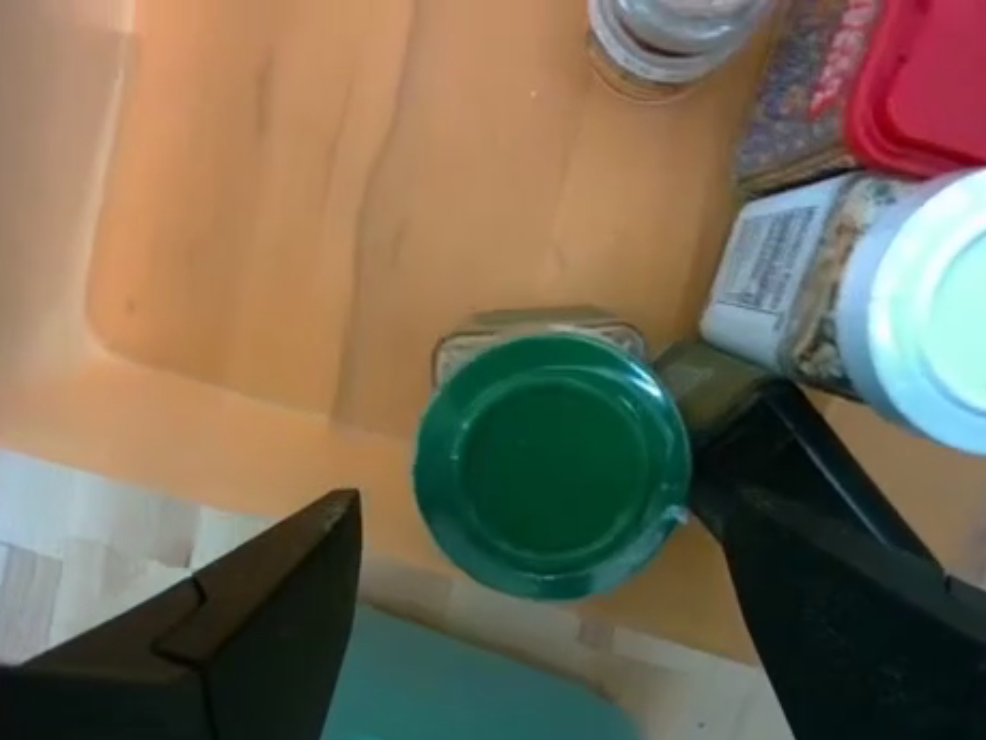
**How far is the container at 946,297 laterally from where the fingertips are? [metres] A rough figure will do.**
Right: 0.06 metres

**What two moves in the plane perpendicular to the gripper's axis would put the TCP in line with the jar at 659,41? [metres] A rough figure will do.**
Right: 0.03 metres and up: 0.08 metres

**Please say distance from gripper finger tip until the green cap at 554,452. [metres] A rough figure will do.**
0.01 metres

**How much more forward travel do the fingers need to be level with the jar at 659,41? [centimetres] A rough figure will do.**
8 centimetres

